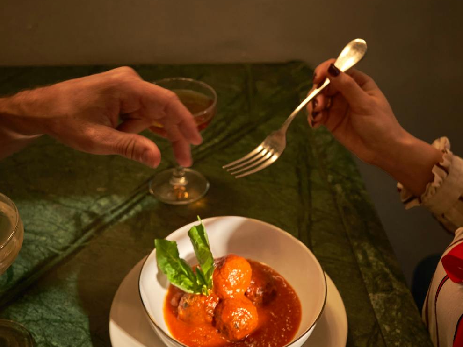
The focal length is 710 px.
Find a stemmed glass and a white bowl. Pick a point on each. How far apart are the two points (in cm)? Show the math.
Stemmed glass: pixel (180, 176), depth ≈ 85.4 cm
White bowl: pixel (254, 249), depth ≈ 73.1 cm
Gap in the image plane ≈ 12.2 cm
Depth gap = 85.4 - 73.1 = 12.3 cm
Total distance = √(gap in the image plane² + depth gap²) = √(12.2² + 12.3²) = 17.3 cm
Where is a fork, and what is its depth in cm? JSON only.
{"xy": [279, 136], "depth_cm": 84.6}
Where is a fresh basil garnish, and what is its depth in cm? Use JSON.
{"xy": [183, 267], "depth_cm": 66.5}
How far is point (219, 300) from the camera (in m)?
0.668
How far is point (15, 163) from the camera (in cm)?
86.5
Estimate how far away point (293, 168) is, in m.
0.887
